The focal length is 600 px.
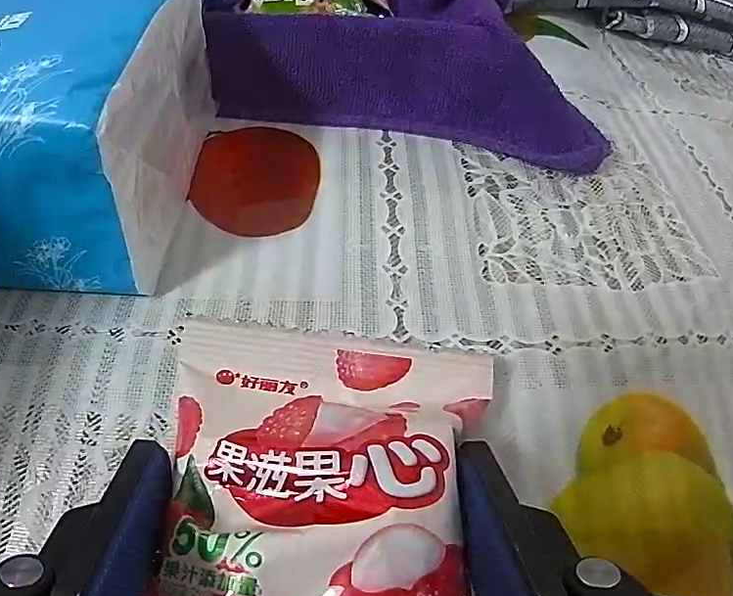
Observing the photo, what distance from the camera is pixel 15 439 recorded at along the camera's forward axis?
12.0 centimetres

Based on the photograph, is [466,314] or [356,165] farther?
[356,165]

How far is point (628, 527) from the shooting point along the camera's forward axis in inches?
4.59

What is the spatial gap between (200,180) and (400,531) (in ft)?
0.42

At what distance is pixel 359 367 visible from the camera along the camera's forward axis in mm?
126

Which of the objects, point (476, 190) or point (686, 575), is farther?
point (476, 190)

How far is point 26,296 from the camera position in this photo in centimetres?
14.6

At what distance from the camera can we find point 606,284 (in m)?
0.16

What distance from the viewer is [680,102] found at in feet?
0.78

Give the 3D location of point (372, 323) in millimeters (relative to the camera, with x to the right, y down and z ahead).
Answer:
(1, 6, 149)

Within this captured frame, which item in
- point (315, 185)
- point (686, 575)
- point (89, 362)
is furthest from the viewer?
point (315, 185)

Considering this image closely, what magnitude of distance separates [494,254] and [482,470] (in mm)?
78

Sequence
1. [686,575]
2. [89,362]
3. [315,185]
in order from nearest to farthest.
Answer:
[686,575] < [89,362] < [315,185]

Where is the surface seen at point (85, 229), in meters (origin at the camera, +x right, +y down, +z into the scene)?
(-0.066, -0.016, 0.130)

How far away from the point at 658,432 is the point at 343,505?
0.270ft

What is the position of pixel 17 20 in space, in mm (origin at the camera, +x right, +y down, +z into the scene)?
(-93, -76, 131)

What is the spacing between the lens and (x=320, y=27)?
0.591 feet

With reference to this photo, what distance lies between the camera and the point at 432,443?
0.11 metres

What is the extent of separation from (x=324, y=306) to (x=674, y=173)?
0.14 m

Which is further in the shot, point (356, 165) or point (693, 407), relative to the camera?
point (356, 165)

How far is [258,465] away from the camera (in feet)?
0.34

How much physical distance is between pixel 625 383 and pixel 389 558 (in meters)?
0.08

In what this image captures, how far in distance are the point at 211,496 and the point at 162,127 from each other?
9.7 cm
